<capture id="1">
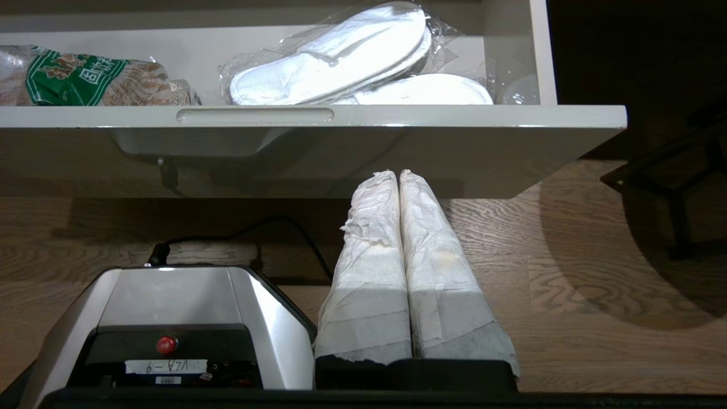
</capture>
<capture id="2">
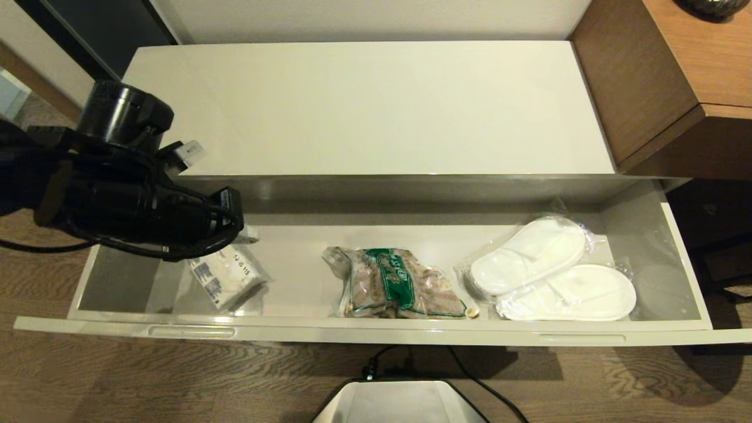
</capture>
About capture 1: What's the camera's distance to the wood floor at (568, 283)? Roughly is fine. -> about 80 cm
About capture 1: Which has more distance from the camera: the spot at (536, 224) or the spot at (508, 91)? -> the spot at (536, 224)
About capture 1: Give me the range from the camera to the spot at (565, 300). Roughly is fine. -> about 79 cm
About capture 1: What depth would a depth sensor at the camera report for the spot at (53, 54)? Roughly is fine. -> about 41 cm
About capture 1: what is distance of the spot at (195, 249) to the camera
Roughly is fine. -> about 85 cm
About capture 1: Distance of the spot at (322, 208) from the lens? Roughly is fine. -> about 86 cm
